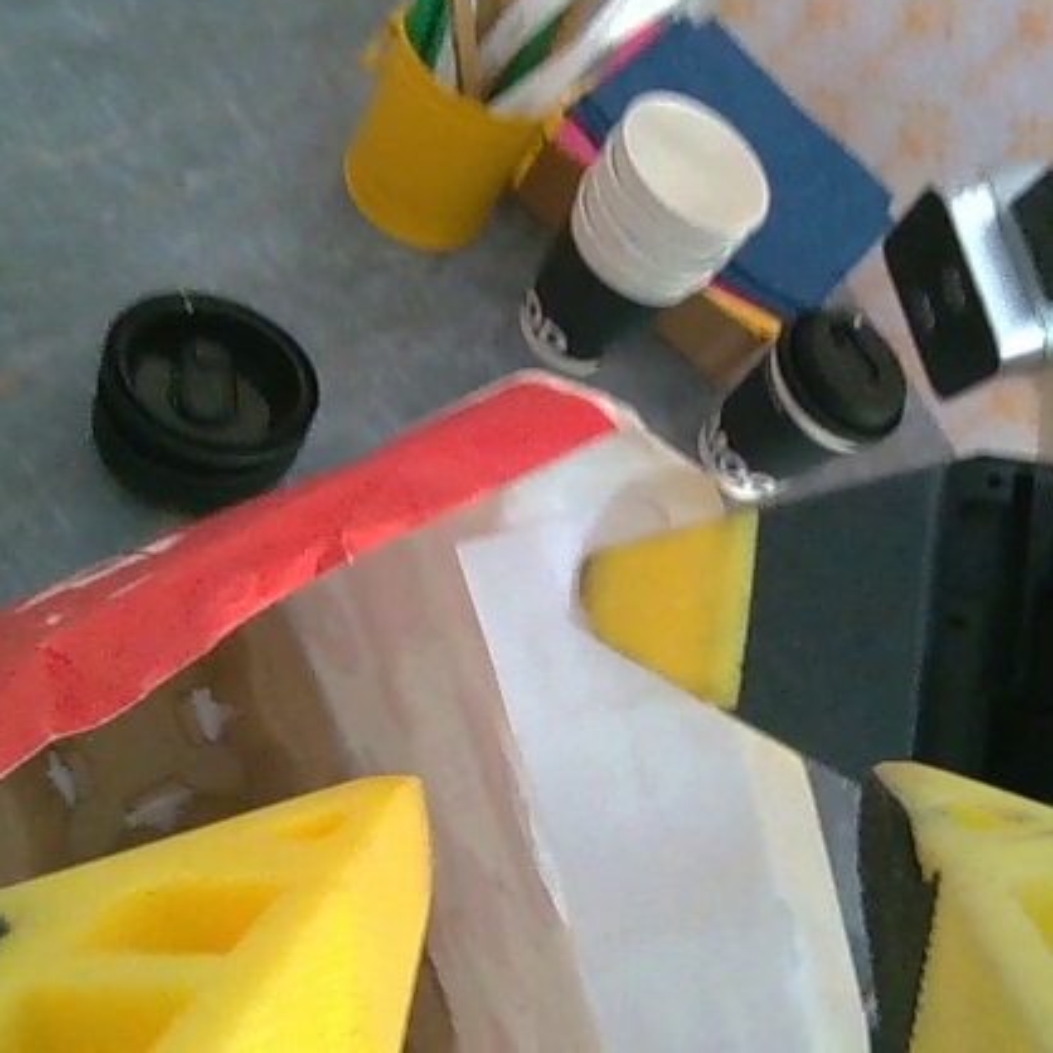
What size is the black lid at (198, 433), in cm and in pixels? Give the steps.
True span ≈ 9.5 cm
Edges: (183, 508), (225, 301)
Apparent span = √((225 − 183)² + (508 − 301)²) = 211 px
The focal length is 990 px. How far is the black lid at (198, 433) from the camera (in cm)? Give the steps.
Depth = focal length × true span ÷ apparent span = 990 × 9.5 ÷ 211 = 44.6 cm
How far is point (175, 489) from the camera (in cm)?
42.3
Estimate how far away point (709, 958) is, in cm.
19.1
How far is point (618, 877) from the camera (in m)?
0.192
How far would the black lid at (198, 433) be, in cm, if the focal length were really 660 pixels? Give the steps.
Depth = focal length × true span ÷ apparent span = 660 × 9.5 ÷ 211 = 29.7 cm
